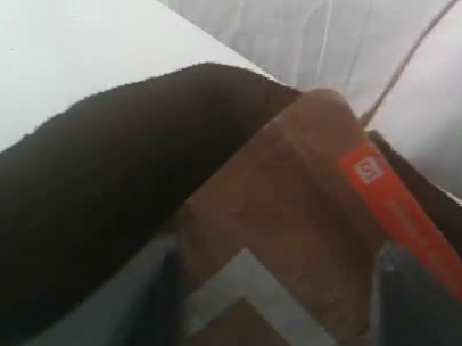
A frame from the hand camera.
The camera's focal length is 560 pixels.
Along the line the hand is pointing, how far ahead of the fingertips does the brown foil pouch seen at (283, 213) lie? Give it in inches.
2.9 inches.

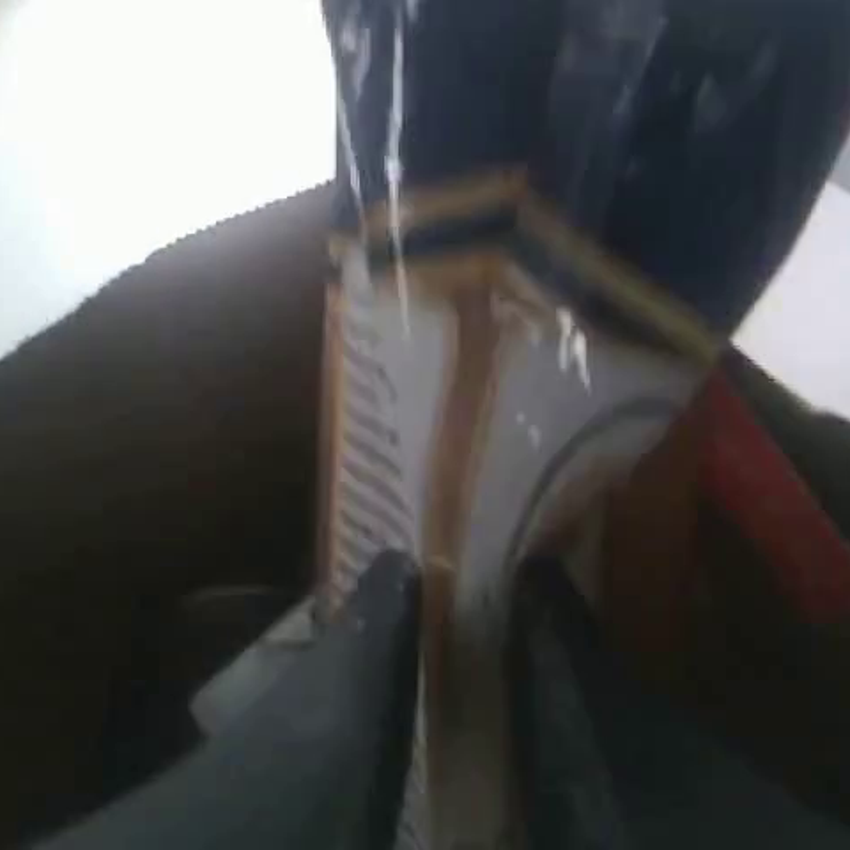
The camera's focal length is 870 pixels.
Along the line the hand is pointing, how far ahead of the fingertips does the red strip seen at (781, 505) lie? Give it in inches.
0.6 inches.

